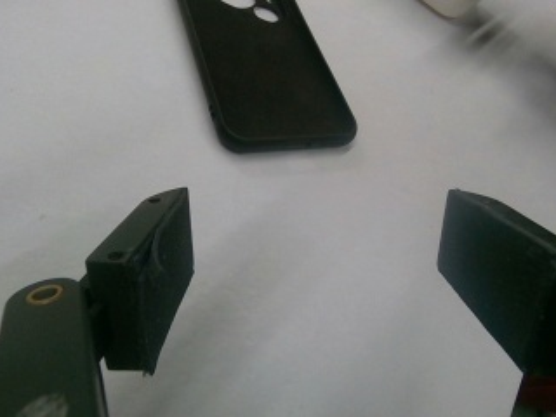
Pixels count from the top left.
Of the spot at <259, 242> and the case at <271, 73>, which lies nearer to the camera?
the spot at <259, 242>
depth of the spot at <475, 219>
90 millimeters
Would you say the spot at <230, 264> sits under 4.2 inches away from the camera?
no
